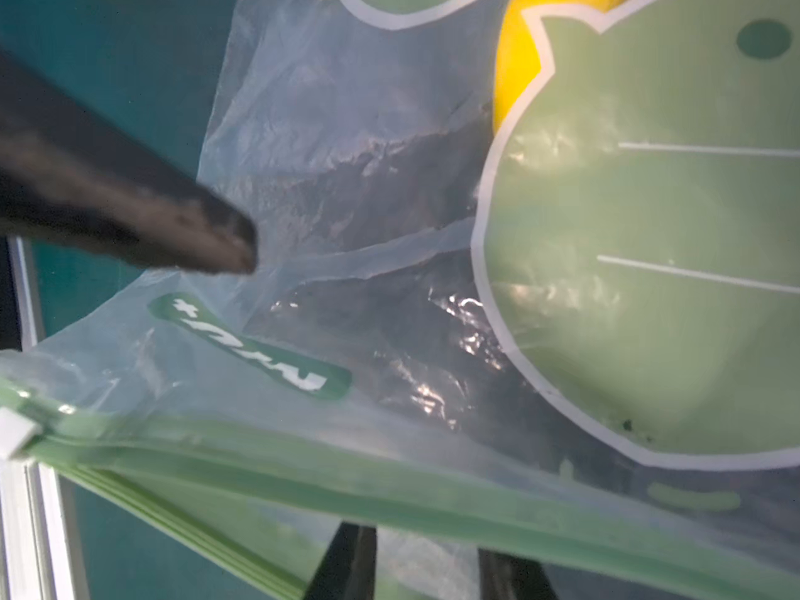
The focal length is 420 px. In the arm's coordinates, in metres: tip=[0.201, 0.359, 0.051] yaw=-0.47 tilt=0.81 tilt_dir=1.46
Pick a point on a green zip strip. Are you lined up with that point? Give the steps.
Green zip strip: at (467, 500)
Going straight down, the gripper lands at: (417, 528)
Offset right in the picture: about 0.012 m
Offset up in the picture: about 0.006 m
Picture right, in the arm's axes = (cos(yaw), sin(yaw)) = (cos(-0.47), sin(-0.47)) = (0.892, -0.453)
Picture up, in the arm's axes = (-sin(yaw), cos(yaw)) = (0.453, 0.892)
Move = offset right * picture right + offset up * picture up = 0.012 * (0.892, -0.453) + 0.006 * (0.453, 0.892) = (0.013, 0.000) m
Target = tip + move = (0.201, 0.359) + (0.013, 0.000) = (0.214, 0.359) m
Length of the move = sqrt(0.013^2 + 0.000^2) = 0.013 m
Lined up (within 0.02 m)? 0.013 < 0.02, so yes
